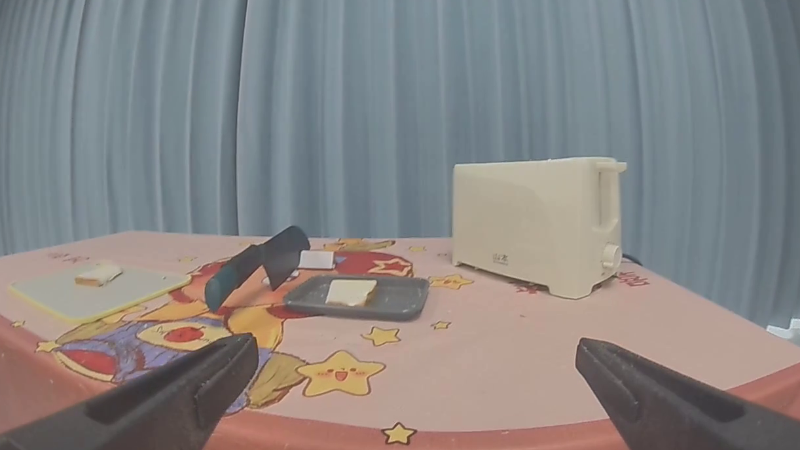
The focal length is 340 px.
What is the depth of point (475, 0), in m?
1.23
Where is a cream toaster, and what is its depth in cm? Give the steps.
Position in the image: (535, 222)
Endpoints: (538, 284), (539, 161)
Size in the image = sqrt((539 - 538)^2 + (284 - 161)^2) = 123 px
Actual size: about 14.8 cm
Depth = focal length * actual size / size in the image = 340 * 14.8 / 123 = 40.9 cm
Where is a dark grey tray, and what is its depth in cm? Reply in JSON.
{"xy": [400, 299], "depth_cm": 37.3}
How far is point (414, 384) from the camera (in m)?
0.22
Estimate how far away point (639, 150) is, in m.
1.21
